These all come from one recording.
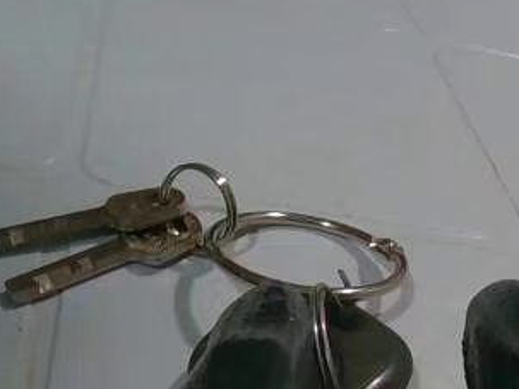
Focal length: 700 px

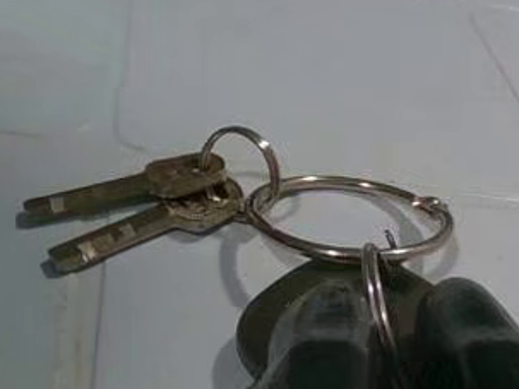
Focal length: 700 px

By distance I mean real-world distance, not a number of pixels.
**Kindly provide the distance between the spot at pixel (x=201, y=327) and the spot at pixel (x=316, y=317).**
32 millimeters

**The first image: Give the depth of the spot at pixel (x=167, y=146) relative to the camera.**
169 millimeters

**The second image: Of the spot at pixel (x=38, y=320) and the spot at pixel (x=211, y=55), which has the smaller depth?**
the spot at pixel (x=38, y=320)

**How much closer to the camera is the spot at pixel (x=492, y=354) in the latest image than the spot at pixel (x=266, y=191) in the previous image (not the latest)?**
90 millimeters

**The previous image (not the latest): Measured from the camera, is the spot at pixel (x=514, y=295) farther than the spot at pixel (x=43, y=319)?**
nope

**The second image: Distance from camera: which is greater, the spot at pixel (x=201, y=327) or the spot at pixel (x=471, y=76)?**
the spot at pixel (x=471, y=76)

